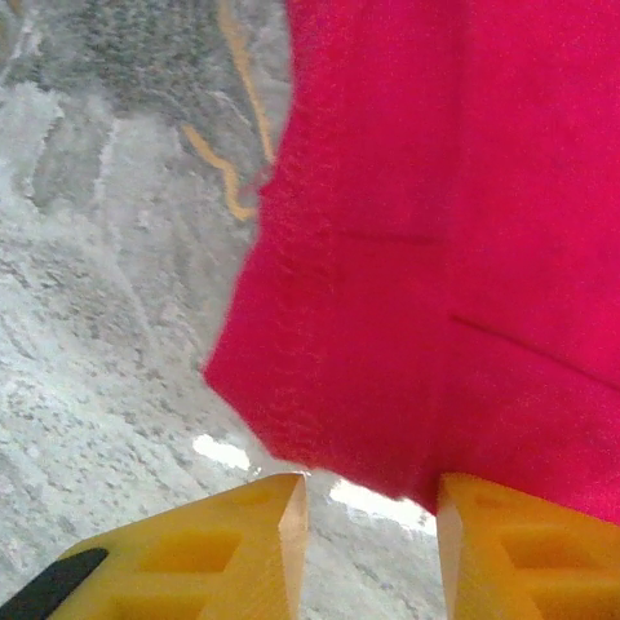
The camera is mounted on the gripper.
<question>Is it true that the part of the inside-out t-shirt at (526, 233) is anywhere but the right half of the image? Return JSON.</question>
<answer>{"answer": "no"}</answer>
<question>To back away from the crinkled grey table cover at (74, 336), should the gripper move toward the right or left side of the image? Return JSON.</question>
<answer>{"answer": "right"}</answer>
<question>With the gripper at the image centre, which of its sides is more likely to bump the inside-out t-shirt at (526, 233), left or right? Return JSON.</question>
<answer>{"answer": "right"}</answer>
